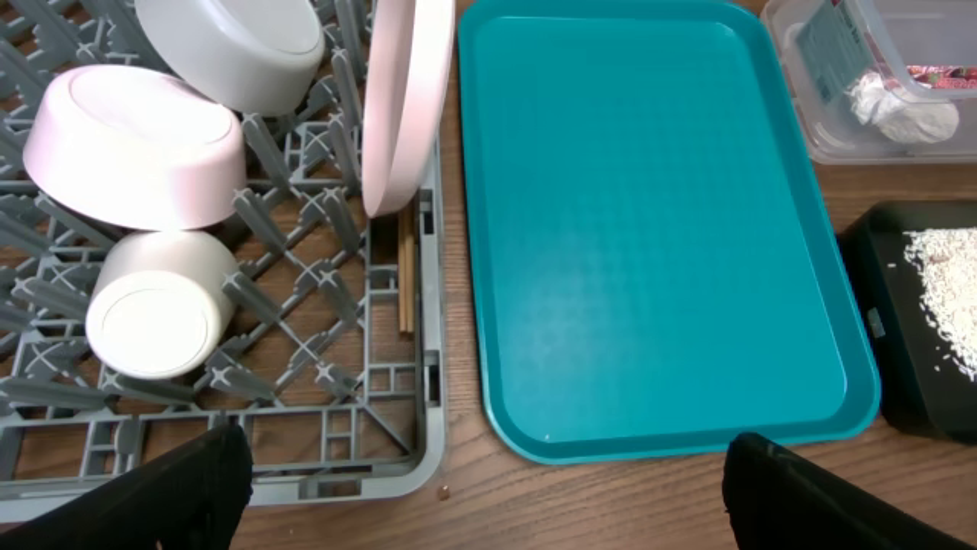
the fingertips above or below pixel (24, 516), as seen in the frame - above
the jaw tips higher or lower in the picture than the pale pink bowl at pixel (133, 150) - lower
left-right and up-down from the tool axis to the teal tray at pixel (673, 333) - 142 millimeters right; 136 millimeters down
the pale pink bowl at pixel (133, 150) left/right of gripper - left
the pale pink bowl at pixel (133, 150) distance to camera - 265 millimeters
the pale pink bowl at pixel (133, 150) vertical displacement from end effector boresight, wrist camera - 17 millimeters up
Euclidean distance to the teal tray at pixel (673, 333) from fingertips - 321 millimeters
